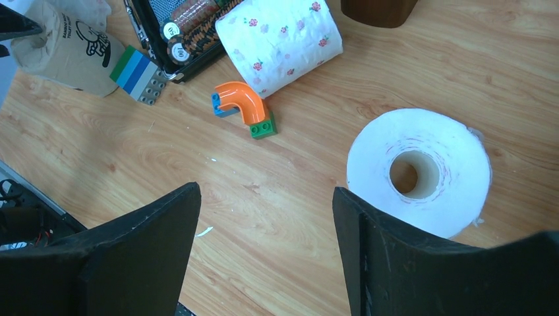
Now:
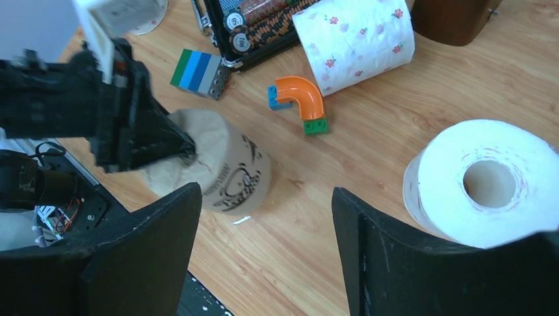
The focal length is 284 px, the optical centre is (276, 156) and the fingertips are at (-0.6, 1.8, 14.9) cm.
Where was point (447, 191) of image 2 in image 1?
[376, 187]
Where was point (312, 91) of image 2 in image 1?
[251, 95]
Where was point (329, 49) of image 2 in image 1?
[253, 52]
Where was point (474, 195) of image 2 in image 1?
[402, 187]
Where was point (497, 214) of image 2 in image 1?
[424, 205]
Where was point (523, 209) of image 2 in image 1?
[448, 196]
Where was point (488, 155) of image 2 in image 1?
[411, 145]
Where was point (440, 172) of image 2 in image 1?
[367, 169]
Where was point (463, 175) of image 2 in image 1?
[389, 169]
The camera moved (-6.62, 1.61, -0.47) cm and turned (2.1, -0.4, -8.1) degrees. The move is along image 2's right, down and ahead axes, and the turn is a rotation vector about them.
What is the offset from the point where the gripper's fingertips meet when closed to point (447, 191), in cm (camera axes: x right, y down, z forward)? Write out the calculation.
Same point in image 1: (376, 187)
Lens distortion: small
With the camera's turn undone = (376, 187) rotated by (-2.1, 0.4, 8.1) degrees = (373, 212)
Shift in x = 373 − 447 = -74 px
Pixels from centre = 373 − 276 = 97 px
Depth = (focal length × move right − pixels from centre × move ahead) / shift = (284 × (-6.62) − 97 × (-0.47)) / (-74) = (-1880.08 − (-45.59)) / (-74) = -1834.49 / (-74) = 24.8 cm
Right of the camera ≈ 15.2 cm
Down from the camera ≈ 3.1 cm
From the fingertips = (right, down, depth) − fingertips = (15.2, 3.1, 24.8) − (-0.6, 1.8, 14.9) = (15.8, 1.3, 9.9) cm
Is that point where the fingertips would close? no
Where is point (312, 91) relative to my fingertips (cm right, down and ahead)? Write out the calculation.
Same point in image 1: (251, 95)
Lens distortion: small
With the camera's turn undone = (251, 95) rotated by (-2.1, 0.4, 8.1) degrees = (261, 103)
Shift in x = 261 − 312 = -51 px
Pixels from centre = 261 − 276 = -15 px
Depth = (focal length × move right − pixels from centre × move ahead) / shift = (284 × (-6.62) − (-15) × (-0.47)) / (-51) = (-1880.08 − 7.05) / (-51) = -1887.13 / (-51) = 37.0 cm
Right of the camera = (x − centre x) × depth / focal length = (312 − 276) × 37.0 / 284 = 4.7 cm
Down from the camera = (y − centre y) × depth / focal length = (91 − 156) × 37.0 / 284 = -8.5 cm
From the fingertips = (right, down, depth) − fingertips = (4.7, -8.5, 37.0) − (-0.6, 1.8, 14.9) = (5.3, -10.3, 22.1) cm
Is that point where the fingertips would close? no
